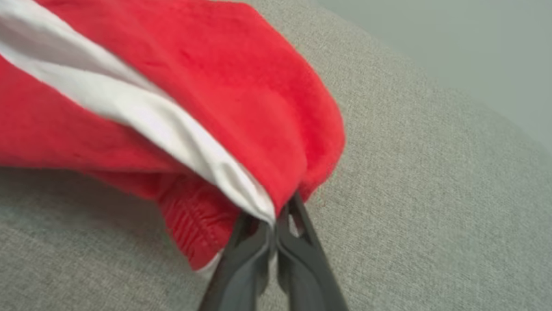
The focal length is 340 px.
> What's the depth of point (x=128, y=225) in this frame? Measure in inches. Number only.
5.6
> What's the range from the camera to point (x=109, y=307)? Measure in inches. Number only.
4.9
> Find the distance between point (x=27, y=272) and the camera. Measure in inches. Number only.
4.7
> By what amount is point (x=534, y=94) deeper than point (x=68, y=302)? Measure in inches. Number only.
18.7
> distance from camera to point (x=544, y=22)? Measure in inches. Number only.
20.4
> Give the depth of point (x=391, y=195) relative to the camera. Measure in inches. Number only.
8.5
